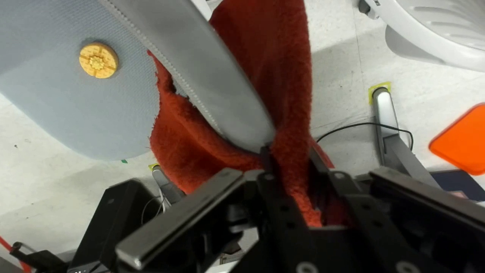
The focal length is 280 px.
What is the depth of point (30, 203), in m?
1.549
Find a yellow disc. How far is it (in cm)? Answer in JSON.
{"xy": [99, 60], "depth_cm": 57.6}
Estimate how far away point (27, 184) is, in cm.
146.5
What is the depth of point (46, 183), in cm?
146.1
